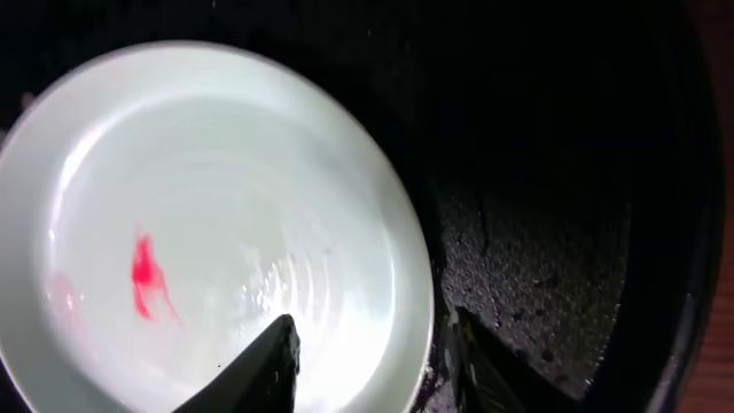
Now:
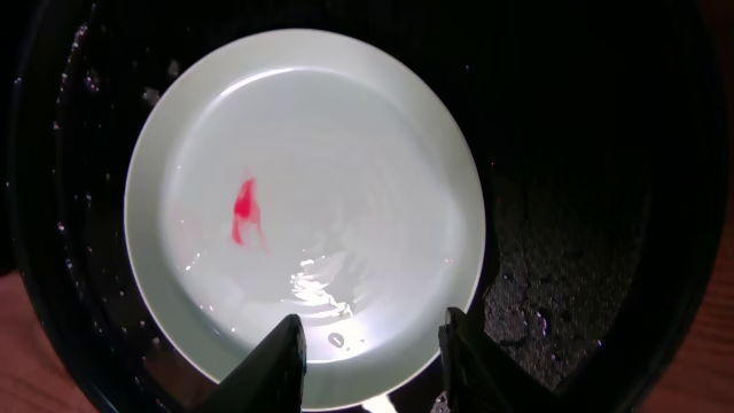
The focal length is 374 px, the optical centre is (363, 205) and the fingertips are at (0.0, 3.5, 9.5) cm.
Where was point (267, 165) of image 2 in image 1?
[163, 217]
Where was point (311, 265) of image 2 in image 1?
[237, 332]
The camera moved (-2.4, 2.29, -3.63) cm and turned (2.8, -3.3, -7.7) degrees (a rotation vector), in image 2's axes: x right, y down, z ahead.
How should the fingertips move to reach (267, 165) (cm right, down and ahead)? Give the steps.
Match in image 1: (163, 217)
Lens distortion: small
Without the rotation = (163, 217) rotated by (-2.8, 3.3, 7.7) degrees = (189, 210)
Parallax in x = 189 - 267 = -78 px
Pixels from centre = 189 - 363 = -174 px
Depth = (focal length × move right - pixels from centre × move ahead) / parallax = (374 × (-2.4) - (-174) × (-3.63)) / (-78) = (-897.6 - 631.62) / (-78) = -1529.22 / (-78) = 19.6 cm
Right of the camera = (x - centre x) × depth / focal length = (267 - 363) × 19.6 / 374 = -5.0 cm
Down from the camera = (y - centre y) × depth / focal length = (165 - 205) × 19.6 / 374 = -2.1 cm
From the fingertips = (right, down, depth) - fingertips = (-5.0, -2.1, 19.6) - (0.0, 3.5, 9.5) = (-5.0, -5.6, 10.1) cm
Between the fingers? no
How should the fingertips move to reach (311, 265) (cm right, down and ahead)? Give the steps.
Match in image 1: (237, 332)
Lens distortion: small
Without the rotation = (237, 332) rotated by (-2.8, 3.3, 7.7) degrees = (242, 333)
Parallax in x = 242 - 311 = -69 px
Pixels from centre = 242 - 363 = -121 px
Depth = (focal length × move right - pixels from centre × move ahead) / parallax = (374 × (-2.4) - (-121) × (-3.63)) / (-69) = (-897.6 - 439.23) / (-69) = -1336.83 / (-69) = 19.4 cm
Right of the camera = (x - centre x) × depth / focal length = (311 - 363) × 19.4 / 374 = -2.7 cm
Down from the camera = (y - centre y) × depth / focal length = (265 - 205) × 19.4 / 374 = 3.1 cm
From the fingertips = (right, down, depth) - fingertips = (-2.7, 3.1, 19.4) - (0.0, 3.5, 9.5) = (-2.7, -0.4, 9.9) cm
Between the fingers? no
